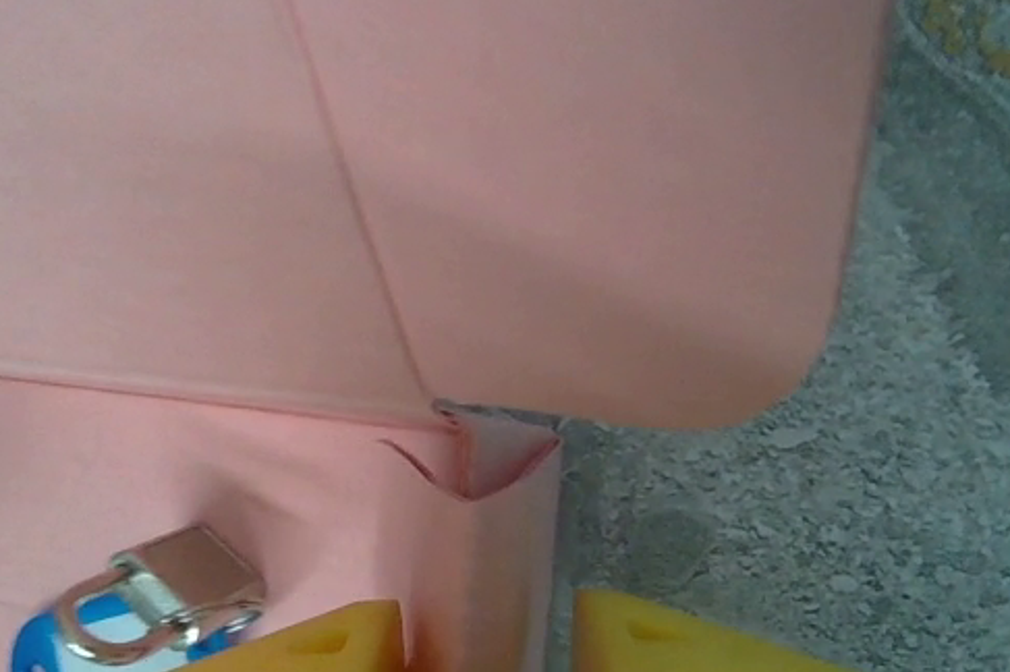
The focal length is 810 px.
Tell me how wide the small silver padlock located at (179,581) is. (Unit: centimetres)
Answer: 1.6 centimetres.
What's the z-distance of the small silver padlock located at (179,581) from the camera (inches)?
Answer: 4.9 inches.
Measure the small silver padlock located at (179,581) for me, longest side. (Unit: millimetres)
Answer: 32 millimetres.
